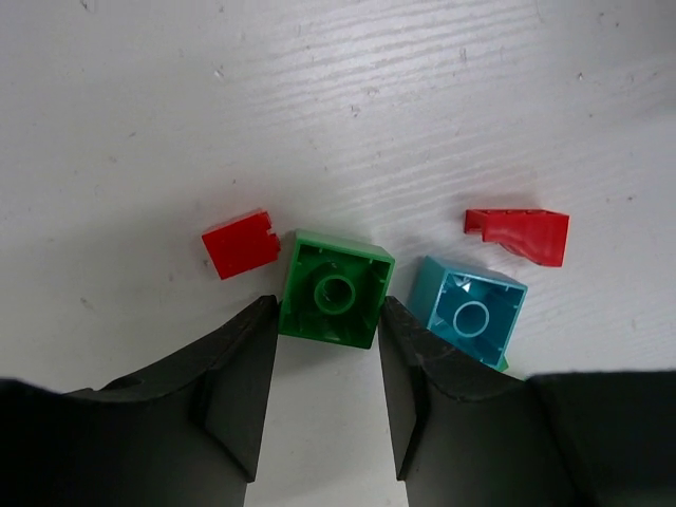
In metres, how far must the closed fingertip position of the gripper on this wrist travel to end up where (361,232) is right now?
0.029

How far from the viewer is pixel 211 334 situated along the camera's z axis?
0.105 metres

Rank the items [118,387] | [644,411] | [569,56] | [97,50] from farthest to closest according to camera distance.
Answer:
[569,56], [97,50], [118,387], [644,411]

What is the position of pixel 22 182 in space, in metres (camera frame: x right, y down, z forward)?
(-0.101, -0.025, 0.130)

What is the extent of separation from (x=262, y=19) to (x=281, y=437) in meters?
0.152

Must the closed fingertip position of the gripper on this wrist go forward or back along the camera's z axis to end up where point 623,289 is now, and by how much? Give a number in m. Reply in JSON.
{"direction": "forward", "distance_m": 0.023}

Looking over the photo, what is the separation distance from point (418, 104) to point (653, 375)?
0.412 ft

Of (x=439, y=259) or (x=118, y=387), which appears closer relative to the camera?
(x=118, y=387)

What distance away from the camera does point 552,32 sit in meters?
0.143

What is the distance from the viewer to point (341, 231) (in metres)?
0.149

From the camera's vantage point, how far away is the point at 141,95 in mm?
129

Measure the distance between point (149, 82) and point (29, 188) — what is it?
0.051m

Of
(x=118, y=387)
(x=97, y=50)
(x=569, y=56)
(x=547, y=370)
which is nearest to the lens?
(x=118, y=387)

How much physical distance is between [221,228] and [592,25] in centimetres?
14.6

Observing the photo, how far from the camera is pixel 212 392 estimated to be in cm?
7.6

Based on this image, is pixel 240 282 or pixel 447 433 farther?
pixel 240 282

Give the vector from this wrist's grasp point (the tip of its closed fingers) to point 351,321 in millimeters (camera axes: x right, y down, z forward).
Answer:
(9, 6, -5)

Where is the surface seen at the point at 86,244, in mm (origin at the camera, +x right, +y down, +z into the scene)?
(-85, -5, 137)

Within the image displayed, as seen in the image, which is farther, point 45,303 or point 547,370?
point 547,370

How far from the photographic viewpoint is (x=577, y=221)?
0.162m

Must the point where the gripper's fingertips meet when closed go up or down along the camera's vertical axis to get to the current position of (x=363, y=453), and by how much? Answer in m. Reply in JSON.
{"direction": "down", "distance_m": 0.066}

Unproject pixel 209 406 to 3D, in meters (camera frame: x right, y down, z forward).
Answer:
(-0.024, 0.026, 0.074)

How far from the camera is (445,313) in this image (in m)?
0.142

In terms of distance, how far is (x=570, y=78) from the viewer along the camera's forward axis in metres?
0.148

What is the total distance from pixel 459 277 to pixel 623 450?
112 millimetres

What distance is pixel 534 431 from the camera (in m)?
0.035
